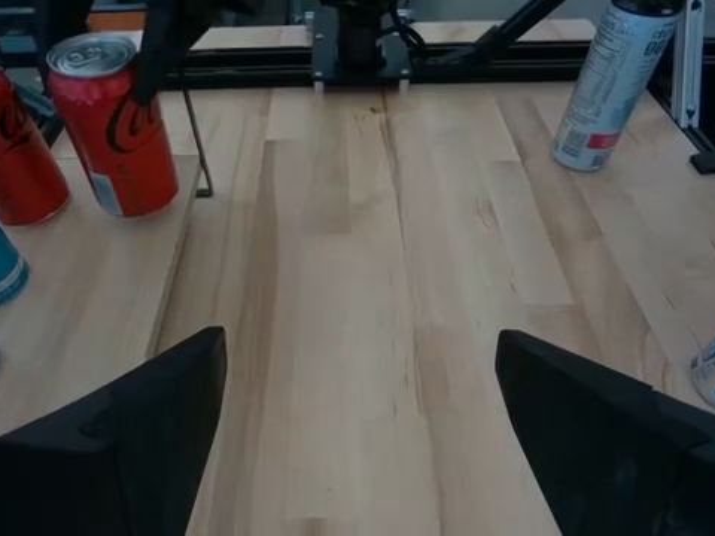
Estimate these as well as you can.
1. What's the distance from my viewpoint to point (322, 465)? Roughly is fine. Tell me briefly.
Depth: 31 centimetres.
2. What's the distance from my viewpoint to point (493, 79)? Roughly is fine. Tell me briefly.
Depth: 63 centimetres.
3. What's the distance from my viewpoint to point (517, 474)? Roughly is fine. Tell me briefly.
Depth: 31 centimetres.
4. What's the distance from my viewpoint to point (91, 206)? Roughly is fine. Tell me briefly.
Depth: 40 centimetres.
